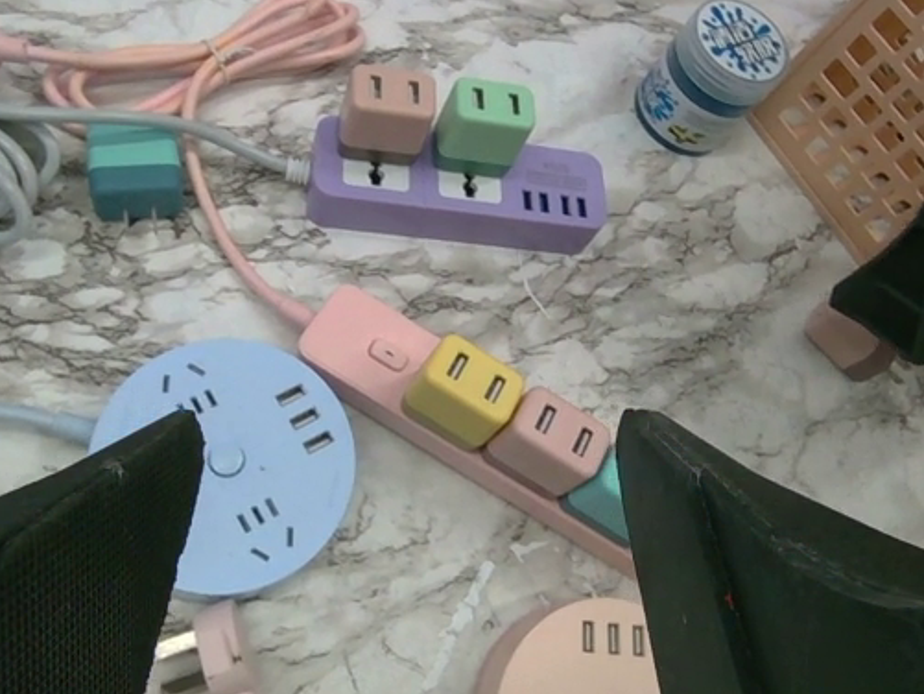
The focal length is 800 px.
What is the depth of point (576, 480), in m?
0.33
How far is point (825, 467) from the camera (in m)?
0.45
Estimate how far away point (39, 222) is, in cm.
37.7
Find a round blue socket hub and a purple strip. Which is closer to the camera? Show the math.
Round blue socket hub: at (231, 456), depth ~ 33.0 cm
Purple strip: at (456, 189), depth ~ 41.2 cm
Compare the depths: 33.0 < 41.2
Answer: round blue socket hub
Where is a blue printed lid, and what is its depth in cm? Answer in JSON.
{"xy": [714, 50], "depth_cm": 45.1}
